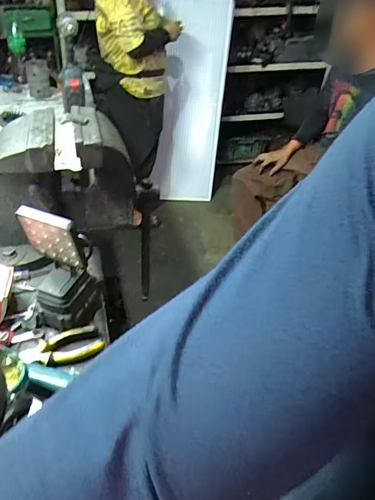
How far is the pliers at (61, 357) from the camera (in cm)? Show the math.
Opposite edges: (20, 358), (98, 332)
Actual size across the view ≈ 13.6 cm
Size in pixels = √((98 − 20)² + (358 − 332)²) = 82 px
Focal length ≈ 390 px
Distance = focal length × actual size / size in pixels = 390 × 13.6 / 82 = 64.7 cm
